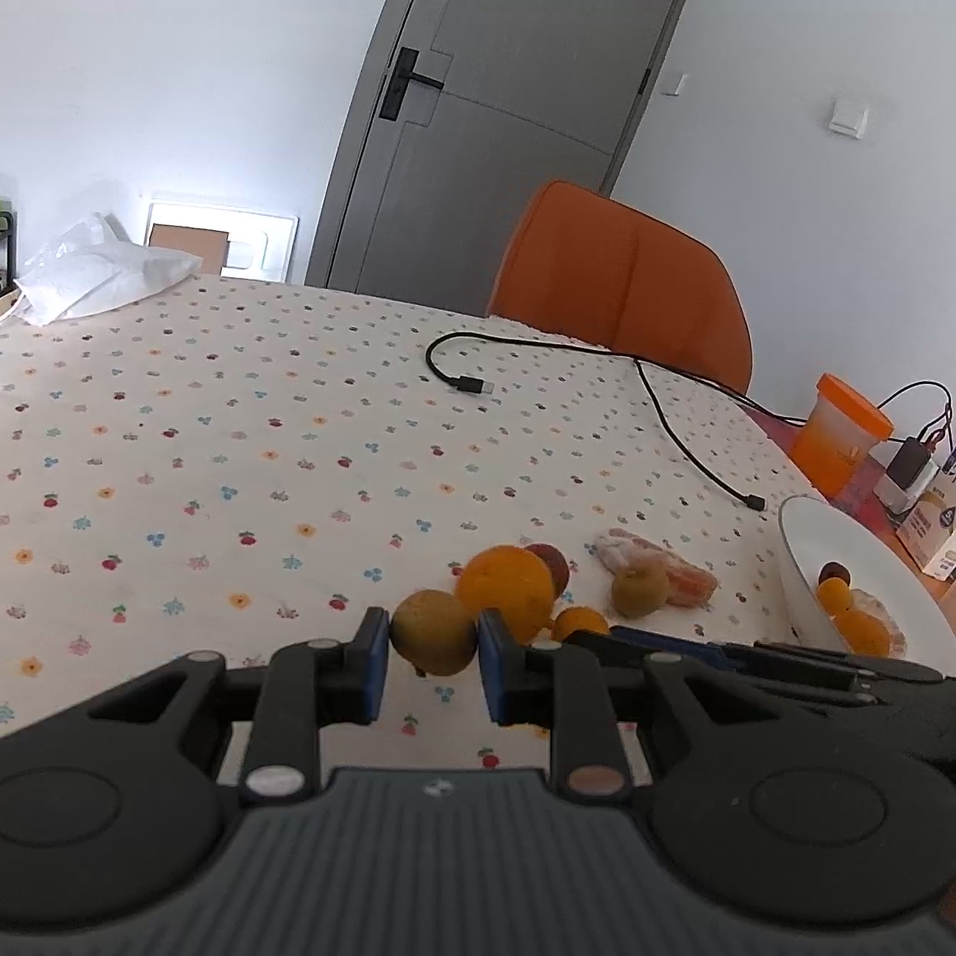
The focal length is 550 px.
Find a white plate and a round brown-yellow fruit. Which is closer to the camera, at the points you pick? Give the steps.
White plate: at (885, 574), depth ≈ 32.1 cm
Round brown-yellow fruit: at (433, 633), depth ≈ 13.7 cm
Comparison: 13.7 < 32.1
Answer: round brown-yellow fruit
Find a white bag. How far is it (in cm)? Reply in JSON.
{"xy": [91, 273], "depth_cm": 29.5}
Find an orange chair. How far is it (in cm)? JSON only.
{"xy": [621, 287], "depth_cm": 75.9}
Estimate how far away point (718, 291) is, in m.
0.77
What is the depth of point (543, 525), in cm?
27.9
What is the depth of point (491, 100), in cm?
132.6
